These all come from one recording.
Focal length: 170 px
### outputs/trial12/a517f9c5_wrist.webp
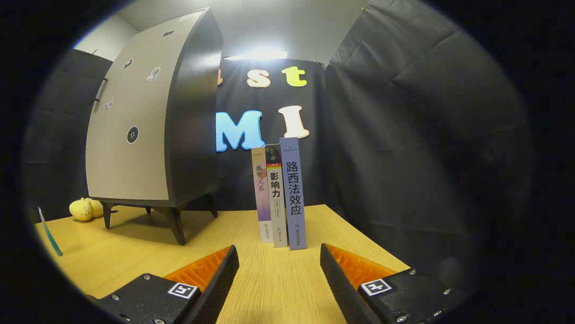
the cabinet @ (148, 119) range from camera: 28.6 cm
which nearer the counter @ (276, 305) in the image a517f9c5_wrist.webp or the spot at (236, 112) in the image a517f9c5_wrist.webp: the counter @ (276, 305) in the image a517f9c5_wrist.webp
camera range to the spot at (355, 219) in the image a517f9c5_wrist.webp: 84.2 cm
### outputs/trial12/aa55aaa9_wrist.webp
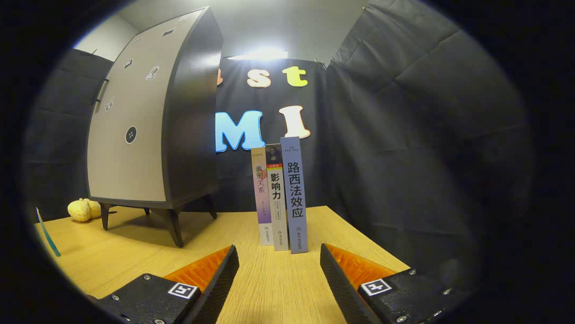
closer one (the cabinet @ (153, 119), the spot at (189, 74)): the cabinet @ (153, 119)
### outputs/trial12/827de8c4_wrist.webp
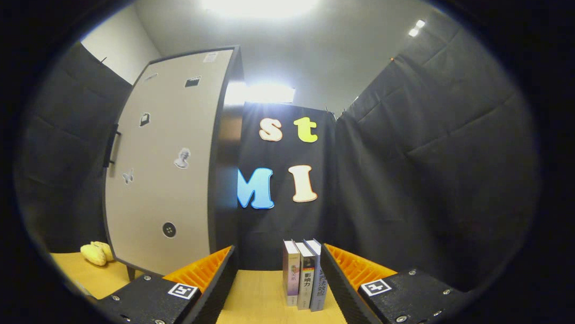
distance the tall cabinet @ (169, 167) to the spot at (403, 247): 100.4 cm
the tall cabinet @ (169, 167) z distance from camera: 35.3 cm
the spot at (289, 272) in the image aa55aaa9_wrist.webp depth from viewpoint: 22.4 cm
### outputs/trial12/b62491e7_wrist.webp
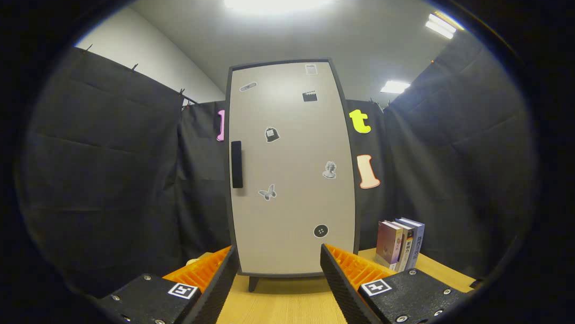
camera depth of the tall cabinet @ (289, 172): 47.9 cm
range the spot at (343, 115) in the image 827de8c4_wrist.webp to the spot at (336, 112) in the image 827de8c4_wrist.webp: 64.4 cm
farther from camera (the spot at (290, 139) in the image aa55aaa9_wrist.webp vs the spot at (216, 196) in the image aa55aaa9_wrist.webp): the spot at (216, 196) in the image aa55aaa9_wrist.webp
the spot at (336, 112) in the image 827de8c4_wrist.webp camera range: 211.3 cm
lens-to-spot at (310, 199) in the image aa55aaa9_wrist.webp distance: 99.9 cm
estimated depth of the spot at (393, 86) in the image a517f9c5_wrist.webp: 65.5 cm
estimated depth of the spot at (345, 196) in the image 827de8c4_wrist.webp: 113.8 cm
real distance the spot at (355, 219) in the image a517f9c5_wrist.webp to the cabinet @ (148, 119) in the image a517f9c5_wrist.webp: 98.8 cm
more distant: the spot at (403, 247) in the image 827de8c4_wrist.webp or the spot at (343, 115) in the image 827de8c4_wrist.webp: the spot at (343, 115) in the image 827de8c4_wrist.webp
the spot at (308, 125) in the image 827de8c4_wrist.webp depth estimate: 158.1 cm
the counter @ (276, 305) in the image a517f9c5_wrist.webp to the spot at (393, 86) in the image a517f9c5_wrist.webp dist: 95.9 cm
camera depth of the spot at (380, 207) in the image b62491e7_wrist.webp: 118.0 cm
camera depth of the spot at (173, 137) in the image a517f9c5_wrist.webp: 32.5 cm
